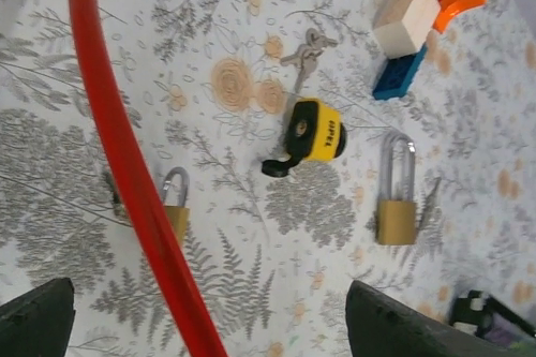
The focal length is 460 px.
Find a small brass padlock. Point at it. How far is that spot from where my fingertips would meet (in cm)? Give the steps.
Where the fingertips would meet: pixel (205, 288), depth ≈ 14.9 cm
Small brass padlock: pixel (398, 233), depth ≈ 47.1 cm
Ahead = object depth - fingertip depth = 47.1 - 14.9 = 32.2 cm
Right of the fingertips ≈ 19.3 cm
Down from the fingertips ≈ -1.6 cm
Distance = sqrt(ahead^2 + right^2 + down^2) = sqrt(32.2^2 + 19.3^2 + (-1.6)^2) = 37.6 cm
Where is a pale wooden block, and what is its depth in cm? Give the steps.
Location: (404, 24)
Opposite edges: (386, 7), (430, 29)
Size in pixels = sqrt((430 - 386)^2 + (29 - 7)^2) = 49 px
Physical size ≈ 4.8 cm
Distance from the camera = focal length * physical size / size in pixels = 460 * 4.8 / 49 = 45.1 cm
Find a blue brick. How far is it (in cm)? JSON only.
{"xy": [401, 70], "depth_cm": 44.7}
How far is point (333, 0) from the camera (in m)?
0.41
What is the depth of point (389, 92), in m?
0.44
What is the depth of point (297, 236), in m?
0.40
